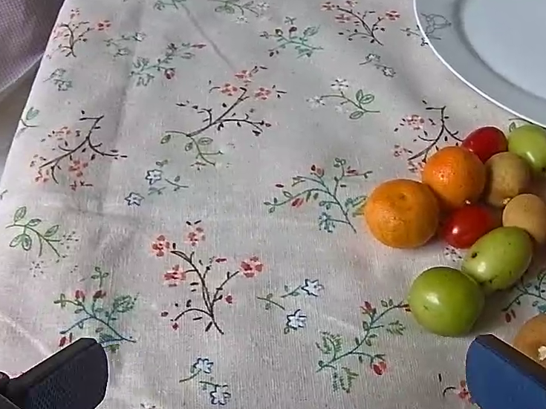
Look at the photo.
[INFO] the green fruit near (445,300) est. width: 3.1 cm
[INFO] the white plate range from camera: 35.9 cm
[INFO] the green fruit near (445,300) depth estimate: 22.2 cm
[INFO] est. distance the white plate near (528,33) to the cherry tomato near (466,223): 19.2 cm
